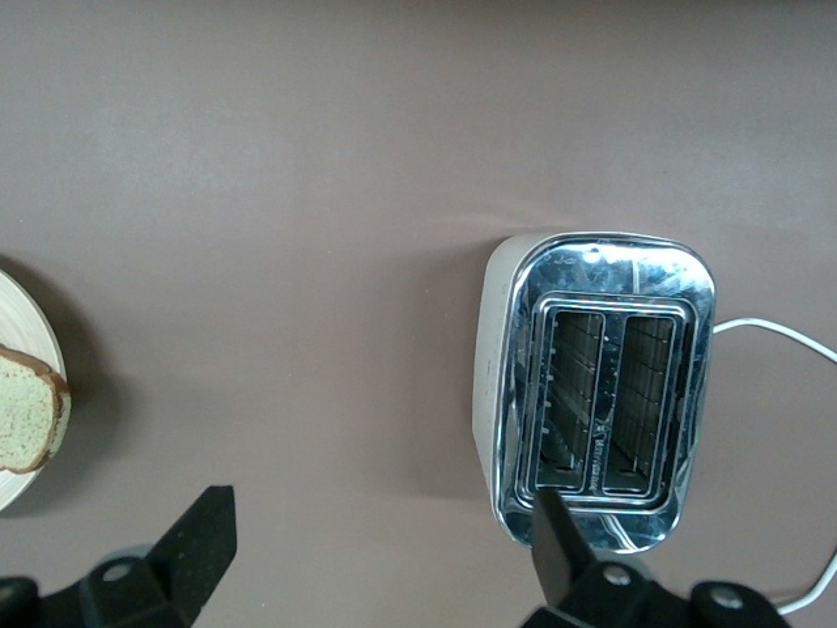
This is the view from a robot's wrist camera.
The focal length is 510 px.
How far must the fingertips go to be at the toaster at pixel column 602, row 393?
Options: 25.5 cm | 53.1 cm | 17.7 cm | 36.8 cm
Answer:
25.5 cm
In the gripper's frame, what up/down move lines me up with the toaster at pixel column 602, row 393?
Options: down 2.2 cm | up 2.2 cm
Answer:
down 2.2 cm
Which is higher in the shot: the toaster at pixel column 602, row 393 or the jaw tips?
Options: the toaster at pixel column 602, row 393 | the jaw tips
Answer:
the toaster at pixel column 602, row 393
